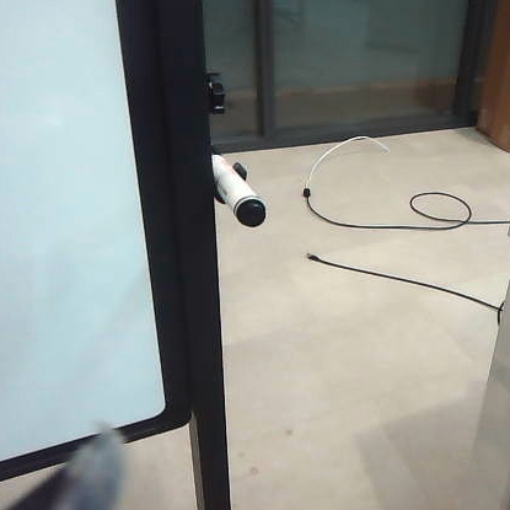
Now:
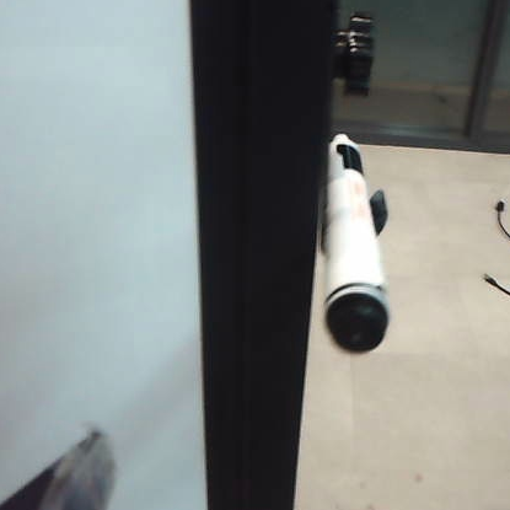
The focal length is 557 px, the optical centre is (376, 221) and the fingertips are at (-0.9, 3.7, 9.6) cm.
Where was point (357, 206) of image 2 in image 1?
[229, 169]
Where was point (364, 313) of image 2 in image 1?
[255, 206]
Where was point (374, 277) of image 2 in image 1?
[254, 193]
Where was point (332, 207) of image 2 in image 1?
[217, 172]
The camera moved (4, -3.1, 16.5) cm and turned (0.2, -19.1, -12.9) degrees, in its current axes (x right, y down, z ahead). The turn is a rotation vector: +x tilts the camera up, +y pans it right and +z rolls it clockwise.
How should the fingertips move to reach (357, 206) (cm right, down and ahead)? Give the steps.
In image 1: (229, 169)
Lens distortion: small
Corrected for the turn = (229, 169) rotated by (-0.2, 19.1, 12.9) degrees = (431, 162)
Shift in x = 431 - 357 = 74 px
Pixels from centre = 431 - 376 = 55 px
Depth = (focal length × move right - pixels from centre × move ahead) / shift = (557 × 4 - 55 × 16.5) / 74 = (2228 - 907.5) / 74 = 1320.5 / 74 = 17.8 cm
Right of the camera = (x - centre x) × depth / focal length = (357 - 376) × 17.8 / 557 = -0.6 cm
Down from the camera = (y - centre y) × depth / focal length = (206 - 221) × 17.8 / 557 = -0.5 cm
From the fingertips = (right, down, depth) - fingertips = (-0.6, -0.5, 17.8) - (-0.9, 3.7, 9.6) = (0.3, -4.2, 8.2) cm
If I closed now, would that point be between the fingertips? no
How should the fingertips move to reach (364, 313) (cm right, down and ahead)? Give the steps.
In image 1: (255, 206)
Lens distortion: small
Corrected for the turn = (255, 206) rotated by (-0.2, 19.1, 12.9) degrees = (447, 203)
Shift in y = 203 - 313 = -110 px
Pixels from centre = 203 - 221 = -18 px
Depth = (focal length × move down - pixels from centre × move ahead) / shift = (557 × (-3.1) - (-18) × 16.5) / (-110) = (-1726.7 - (-297)) / (-110) = -1429.7 / (-110) = 13.0 cm
Right of the camera = (x - centre x) × depth / focal length = (364 - 376) × 13.0 / 557 = -0.3 cm
Down from the camera = (y - centre y) × depth / focal length = (313 - 221) × 13.0 / 557 = 2.1 cm
From the fingertips = (right, down, depth) - fingertips = (-0.3, 2.1, 13.0) - (-0.9, 3.7, 9.6) = (0.6, -1.6, 3.4) cm
If I closed now, would that point be between the fingertips? no
